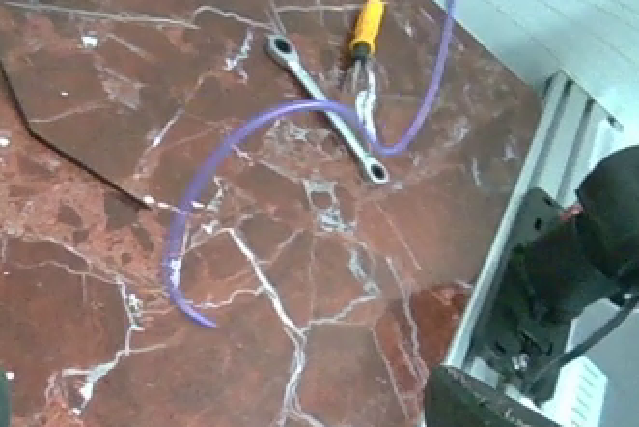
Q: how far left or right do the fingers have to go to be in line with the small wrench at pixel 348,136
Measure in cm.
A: right: 10.1
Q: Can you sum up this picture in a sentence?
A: A wrench, a yellow-handled tool and a curving purple cord or tube lie on a reddish-brown marble-patterned surface, with a metal rail and black equipment at the right.
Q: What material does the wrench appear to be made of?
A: It appears to be made of metal.
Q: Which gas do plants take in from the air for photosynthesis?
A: Plants take in carbon dioxide.
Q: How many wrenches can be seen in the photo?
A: Just one
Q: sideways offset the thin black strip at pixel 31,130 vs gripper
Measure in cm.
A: left: 10.0
